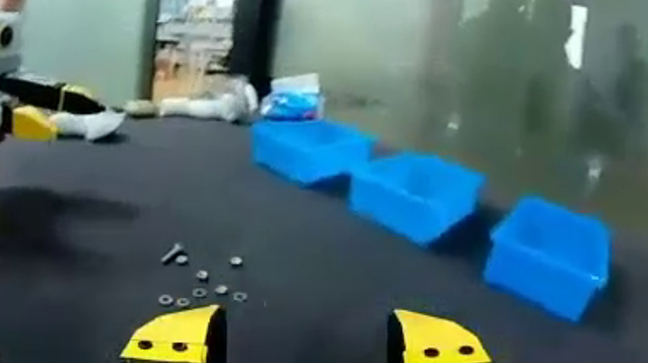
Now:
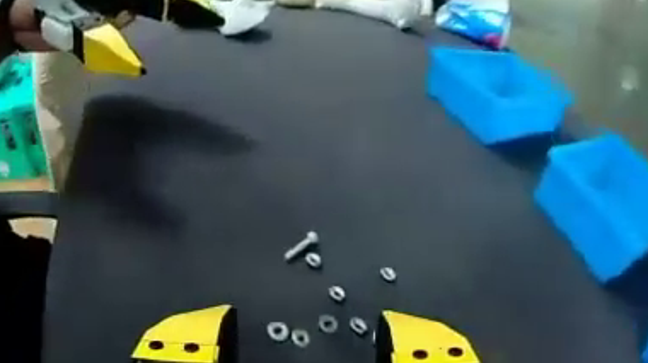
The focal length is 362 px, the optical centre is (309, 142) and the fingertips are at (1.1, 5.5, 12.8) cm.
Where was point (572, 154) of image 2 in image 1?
[377, 168]
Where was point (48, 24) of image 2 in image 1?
out of view
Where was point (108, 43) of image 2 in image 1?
[31, 115]
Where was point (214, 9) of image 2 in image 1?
[96, 100]
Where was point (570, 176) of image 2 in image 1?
[379, 182]
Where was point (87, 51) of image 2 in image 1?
[16, 123]
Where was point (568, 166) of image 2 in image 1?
[376, 176]
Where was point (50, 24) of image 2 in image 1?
out of view
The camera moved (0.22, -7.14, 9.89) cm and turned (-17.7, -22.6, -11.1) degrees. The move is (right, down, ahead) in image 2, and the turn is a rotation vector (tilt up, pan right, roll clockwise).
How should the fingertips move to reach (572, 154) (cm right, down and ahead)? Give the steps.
Same point in image 1: (377, 168)
Lens distortion: large, but it has little effect on this depth
With the camera's turn undone = (377, 168) rotated by (17.7, 22.6, 11.1) degrees = (554, 80)
Disparity in y = 80 - 154 = -74 px
Pixels from centre = 80 - 142 = -62 px
Depth = (focal length × move down - pixels from centre × move ahead) / disparity = (362 × (-7.14) - (-62) × 9.89) / (-74) = (-2584.68 - (-613.18)) / (-74) = -1971.5 / (-74) = 26.6 cm
Right of the camera ≈ 23.9 cm
Down from the camera ≈ 1.1 cm
From the fingertips = (right, down, depth) - fingertips = (23.9, 1.1, 26.6) - (1.1, 5.5, 12.8) = (22.8, -4.4, 13.8) cm
Would the fingertips close on that exact spot? no
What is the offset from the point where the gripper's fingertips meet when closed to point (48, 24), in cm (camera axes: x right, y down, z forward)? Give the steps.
Same point in image 1: out of view, so can't triangulate
Estimated depth ≈ 18.6 cm
Right of the camera ≈ -17.5 cm
Down from the camera ≈ -7.9 cm
From the fingertips = (right, down, depth) - fingertips = (-17.5, -7.9, 18.6) - (1.1, 5.5, 12.8) = (-18.6, -13.4, 5.8) cm
Would the fingertips close on that exact spot? no
